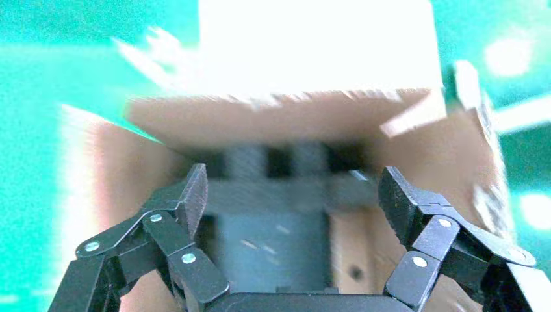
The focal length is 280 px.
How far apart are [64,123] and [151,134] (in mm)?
223

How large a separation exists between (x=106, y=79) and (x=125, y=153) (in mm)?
237

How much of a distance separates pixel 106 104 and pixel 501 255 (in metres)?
0.48

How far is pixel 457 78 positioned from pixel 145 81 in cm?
48.0

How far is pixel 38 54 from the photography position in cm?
41.7

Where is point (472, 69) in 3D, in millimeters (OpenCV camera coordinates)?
(308, -140, 442)

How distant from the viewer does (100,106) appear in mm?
419

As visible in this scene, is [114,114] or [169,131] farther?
[114,114]

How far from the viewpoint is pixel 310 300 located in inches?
2.77

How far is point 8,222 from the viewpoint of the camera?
404 millimetres

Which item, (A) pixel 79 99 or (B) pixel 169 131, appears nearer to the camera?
(B) pixel 169 131

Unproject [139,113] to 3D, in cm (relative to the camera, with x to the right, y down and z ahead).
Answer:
(-12.2, -4.0, 24.9)

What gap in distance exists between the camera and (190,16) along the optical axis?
426mm

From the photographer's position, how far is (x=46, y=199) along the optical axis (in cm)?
41.1

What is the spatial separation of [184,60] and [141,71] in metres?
0.07

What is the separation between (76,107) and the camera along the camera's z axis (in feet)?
1.37

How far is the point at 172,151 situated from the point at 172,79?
0.479 feet

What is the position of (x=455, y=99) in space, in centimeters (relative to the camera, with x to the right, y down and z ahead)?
(27.8, -9.3, 44.1)

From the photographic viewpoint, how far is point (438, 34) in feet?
1.44

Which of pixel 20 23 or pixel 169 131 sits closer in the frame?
pixel 169 131

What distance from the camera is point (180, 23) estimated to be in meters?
0.42
